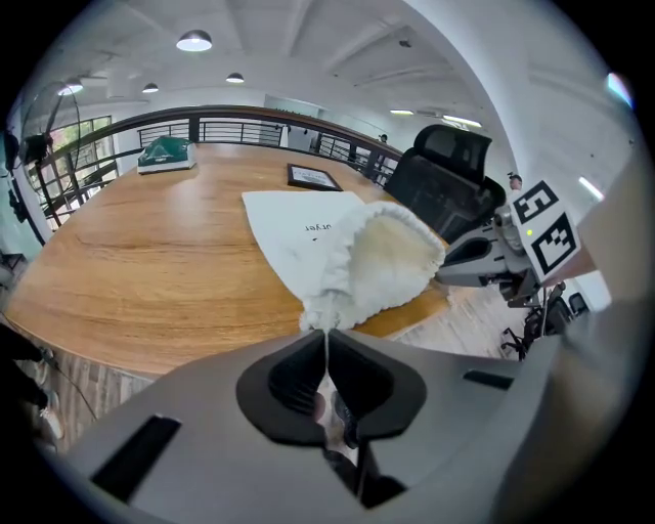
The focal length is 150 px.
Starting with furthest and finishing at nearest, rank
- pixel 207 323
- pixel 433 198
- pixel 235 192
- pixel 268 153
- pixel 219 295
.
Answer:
1. pixel 268 153
2. pixel 433 198
3. pixel 235 192
4. pixel 219 295
5. pixel 207 323

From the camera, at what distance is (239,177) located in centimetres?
32.9

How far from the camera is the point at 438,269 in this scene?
6.88 inches

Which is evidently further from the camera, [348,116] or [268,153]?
[348,116]

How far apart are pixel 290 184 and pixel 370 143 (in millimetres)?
994

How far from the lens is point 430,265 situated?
160mm

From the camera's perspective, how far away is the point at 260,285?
14.6 centimetres

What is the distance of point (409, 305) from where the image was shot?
0.173 metres

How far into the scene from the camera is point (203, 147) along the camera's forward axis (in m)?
0.514

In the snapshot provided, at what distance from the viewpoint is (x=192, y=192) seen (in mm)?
231

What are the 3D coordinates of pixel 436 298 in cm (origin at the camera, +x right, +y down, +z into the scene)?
(17.4, 6.4, 20.4)

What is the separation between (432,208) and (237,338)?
0.641 meters

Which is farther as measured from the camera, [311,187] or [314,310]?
[311,187]

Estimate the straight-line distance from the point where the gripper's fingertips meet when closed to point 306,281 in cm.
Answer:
6.4

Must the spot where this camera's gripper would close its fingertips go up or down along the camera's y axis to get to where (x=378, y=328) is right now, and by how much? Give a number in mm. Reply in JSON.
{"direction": "down", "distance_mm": 20}

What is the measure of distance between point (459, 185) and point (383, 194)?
0.924ft

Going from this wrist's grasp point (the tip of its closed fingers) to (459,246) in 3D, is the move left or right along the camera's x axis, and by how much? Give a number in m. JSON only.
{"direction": "right", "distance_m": 0.182}

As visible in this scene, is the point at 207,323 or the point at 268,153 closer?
the point at 207,323

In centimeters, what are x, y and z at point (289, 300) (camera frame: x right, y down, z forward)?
(-3.4, 4.2, 14.3)

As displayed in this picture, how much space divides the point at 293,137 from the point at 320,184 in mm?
8276

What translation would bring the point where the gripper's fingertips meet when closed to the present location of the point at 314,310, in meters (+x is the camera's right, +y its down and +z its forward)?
(-0.016, -0.011, 0.009)

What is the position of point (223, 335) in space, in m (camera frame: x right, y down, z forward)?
(-0.080, 0.062, 0.102)

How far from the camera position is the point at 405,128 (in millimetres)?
4612

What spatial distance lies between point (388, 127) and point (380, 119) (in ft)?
1.774

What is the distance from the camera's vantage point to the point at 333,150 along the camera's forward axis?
15.282ft

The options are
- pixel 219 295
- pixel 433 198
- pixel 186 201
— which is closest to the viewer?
pixel 219 295

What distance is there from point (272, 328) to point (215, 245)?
124mm
